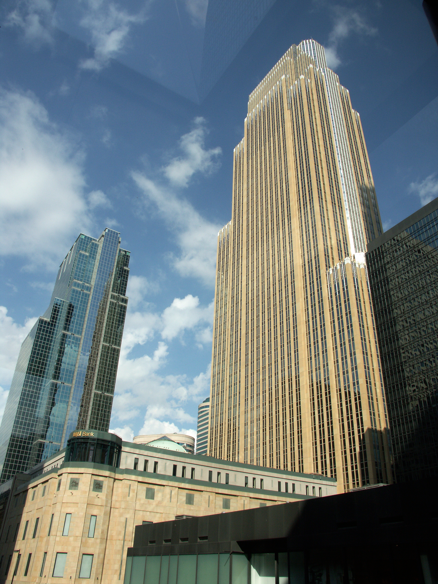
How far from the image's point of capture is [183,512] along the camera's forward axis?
69.8m

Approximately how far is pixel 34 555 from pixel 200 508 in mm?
24727

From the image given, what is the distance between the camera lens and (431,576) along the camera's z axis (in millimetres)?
23188

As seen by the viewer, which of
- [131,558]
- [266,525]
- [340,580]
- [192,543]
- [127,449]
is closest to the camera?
[340,580]

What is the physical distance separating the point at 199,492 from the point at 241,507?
8099mm

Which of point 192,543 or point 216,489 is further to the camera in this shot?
point 216,489

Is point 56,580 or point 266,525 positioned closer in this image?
point 266,525

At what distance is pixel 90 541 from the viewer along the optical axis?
59.7m

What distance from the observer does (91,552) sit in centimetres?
5919

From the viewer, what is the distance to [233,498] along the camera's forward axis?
75.9 m

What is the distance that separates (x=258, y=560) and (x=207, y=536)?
7.11m

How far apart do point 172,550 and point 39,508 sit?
114 feet

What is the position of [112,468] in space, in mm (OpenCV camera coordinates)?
(-15938, 26367, 66562)

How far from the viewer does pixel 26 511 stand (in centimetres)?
7744

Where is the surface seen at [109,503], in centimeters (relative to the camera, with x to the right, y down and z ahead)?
(-1572, 3045, 6438)

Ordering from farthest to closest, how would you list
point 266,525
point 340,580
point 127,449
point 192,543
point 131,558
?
point 127,449, point 131,558, point 192,543, point 266,525, point 340,580

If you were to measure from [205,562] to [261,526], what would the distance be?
8776mm

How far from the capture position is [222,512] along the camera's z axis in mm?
74438

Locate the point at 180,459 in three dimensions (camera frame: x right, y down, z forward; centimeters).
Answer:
(-675, 2980, 7931)

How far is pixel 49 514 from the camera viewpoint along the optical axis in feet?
207

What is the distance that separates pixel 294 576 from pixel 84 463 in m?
41.1

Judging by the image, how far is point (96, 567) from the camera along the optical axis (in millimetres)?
58531
